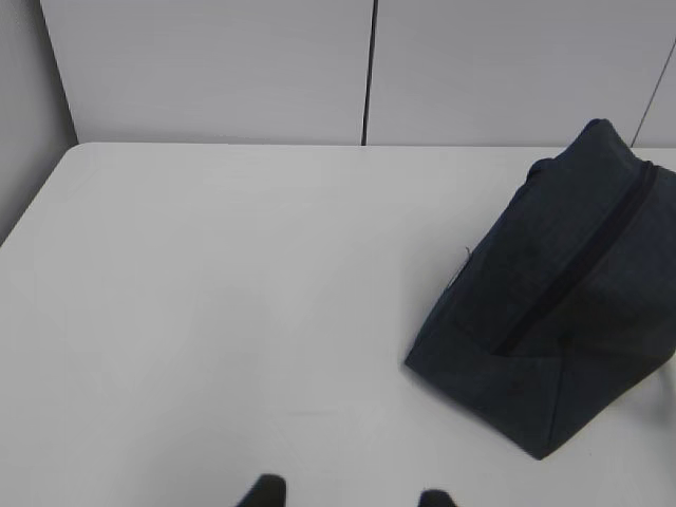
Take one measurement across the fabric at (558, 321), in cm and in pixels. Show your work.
Actual size ≈ 22.3 cm
Edges: (488, 421), (666, 170)
Apparent size = √((666 − 488)² + (421 − 170)²) = 308 px
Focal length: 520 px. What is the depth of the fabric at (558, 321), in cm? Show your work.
Depth = focal length × actual size ÷ apparent size = 520 × 22.3 ÷ 308 = 37.6 cm
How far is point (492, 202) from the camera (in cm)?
67.4
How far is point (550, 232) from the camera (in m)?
0.340
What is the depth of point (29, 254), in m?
0.561
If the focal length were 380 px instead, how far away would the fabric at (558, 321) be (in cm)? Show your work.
Depth = focal length × actual size ÷ apparent size = 380 × 22.3 ÷ 308 = 27.5 cm
